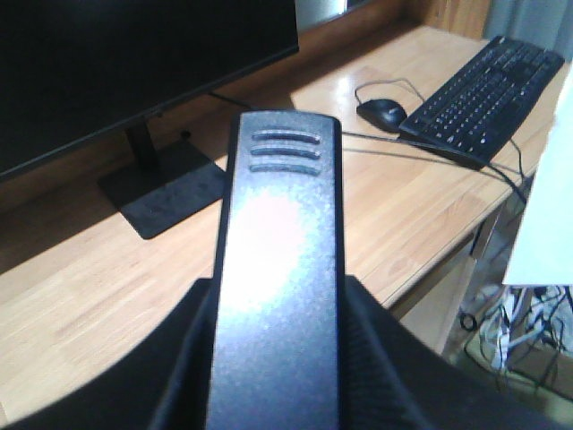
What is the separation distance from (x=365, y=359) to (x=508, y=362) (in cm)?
139.1

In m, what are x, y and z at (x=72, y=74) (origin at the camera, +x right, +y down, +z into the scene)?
(-0.238, -0.140, 0.516)

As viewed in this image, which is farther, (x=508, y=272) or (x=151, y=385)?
(x=508, y=272)

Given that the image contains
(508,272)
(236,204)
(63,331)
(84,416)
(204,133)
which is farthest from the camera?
(204,133)

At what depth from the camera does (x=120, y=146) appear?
0.791 metres

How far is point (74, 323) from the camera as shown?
1.807 feet

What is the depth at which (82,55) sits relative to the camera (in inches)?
20.23

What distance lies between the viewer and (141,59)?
56.1 centimetres

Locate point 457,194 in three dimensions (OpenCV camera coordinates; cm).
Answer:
(28.1, 0.0, 68.0)

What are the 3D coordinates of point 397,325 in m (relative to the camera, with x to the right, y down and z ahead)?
(0.024, 0.026, 0.087)

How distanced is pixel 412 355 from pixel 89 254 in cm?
63.0

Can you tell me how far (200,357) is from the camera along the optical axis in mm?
82

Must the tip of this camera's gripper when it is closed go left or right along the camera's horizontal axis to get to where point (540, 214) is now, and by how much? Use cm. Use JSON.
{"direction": "right", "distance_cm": 20.0}

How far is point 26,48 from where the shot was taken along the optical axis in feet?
1.555

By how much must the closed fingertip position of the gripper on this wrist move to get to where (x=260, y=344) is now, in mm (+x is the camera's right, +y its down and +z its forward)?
(-3, -2, -38)

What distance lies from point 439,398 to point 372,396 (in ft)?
0.034

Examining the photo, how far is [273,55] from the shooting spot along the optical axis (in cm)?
69.6

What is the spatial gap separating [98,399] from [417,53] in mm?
1097

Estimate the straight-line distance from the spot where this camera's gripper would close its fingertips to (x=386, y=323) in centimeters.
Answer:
4.0

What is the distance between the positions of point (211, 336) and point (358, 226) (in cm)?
57.1

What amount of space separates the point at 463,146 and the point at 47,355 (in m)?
0.669

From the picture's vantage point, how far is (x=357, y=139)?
79.8 centimetres

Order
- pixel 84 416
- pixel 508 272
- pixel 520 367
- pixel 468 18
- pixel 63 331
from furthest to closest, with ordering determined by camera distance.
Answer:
pixel 520 367 > pixel 468 18 > pixel 63 331 > pixel 508 272 > pixel 84 416

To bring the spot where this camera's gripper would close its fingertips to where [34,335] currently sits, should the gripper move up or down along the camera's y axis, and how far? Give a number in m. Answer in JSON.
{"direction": "down", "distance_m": 0.143}

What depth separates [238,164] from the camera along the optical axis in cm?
11.1

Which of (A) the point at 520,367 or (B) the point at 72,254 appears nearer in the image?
(B) the point at 72,254
